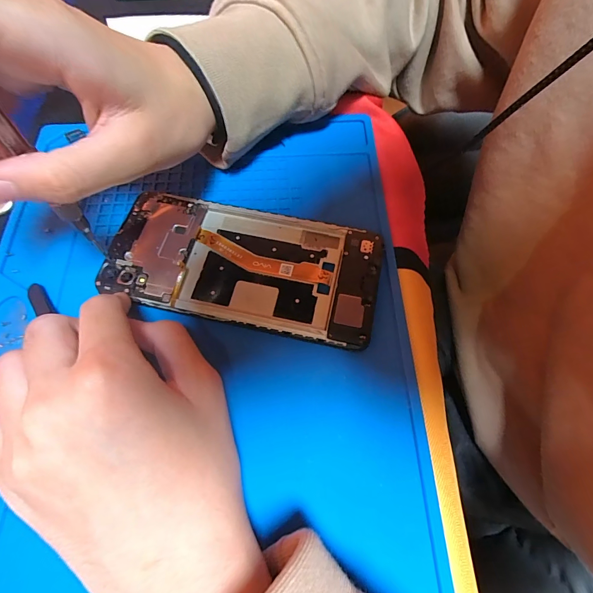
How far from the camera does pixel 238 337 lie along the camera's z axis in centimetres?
17.3

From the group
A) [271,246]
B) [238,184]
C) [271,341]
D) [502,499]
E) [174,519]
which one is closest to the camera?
[174,519]

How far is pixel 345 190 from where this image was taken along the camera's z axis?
0.697 feet

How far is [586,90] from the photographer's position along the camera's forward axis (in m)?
0.211

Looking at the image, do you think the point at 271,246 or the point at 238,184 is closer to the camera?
the point at 271,246

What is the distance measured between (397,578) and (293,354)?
101 millimetres

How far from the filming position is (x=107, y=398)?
0.103 metres

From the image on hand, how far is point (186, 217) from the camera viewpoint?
0.647 feet

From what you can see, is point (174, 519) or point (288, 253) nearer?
point (174, 519)

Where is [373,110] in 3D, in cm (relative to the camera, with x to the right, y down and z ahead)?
(5.4, -13.2, 23.6)

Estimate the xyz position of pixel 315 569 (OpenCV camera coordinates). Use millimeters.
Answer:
(6, 84, 101)

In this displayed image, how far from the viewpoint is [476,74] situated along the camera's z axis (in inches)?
10.64

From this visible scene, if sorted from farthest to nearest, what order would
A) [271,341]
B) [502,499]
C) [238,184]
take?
[502,499]
[238,184]
[271,341]

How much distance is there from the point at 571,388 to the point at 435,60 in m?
0.276

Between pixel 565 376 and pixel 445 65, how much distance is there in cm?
26.2

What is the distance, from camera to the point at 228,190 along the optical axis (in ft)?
0.700

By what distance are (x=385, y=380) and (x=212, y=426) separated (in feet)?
0.279

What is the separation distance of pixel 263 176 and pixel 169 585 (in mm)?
204

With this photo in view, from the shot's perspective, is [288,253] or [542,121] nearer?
[288,253]

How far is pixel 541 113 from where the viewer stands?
231mm

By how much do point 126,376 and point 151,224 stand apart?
0.114m

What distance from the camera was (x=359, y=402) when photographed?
16.0 cm

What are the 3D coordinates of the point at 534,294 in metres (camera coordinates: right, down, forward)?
(0.216, -0.002, 0.302)
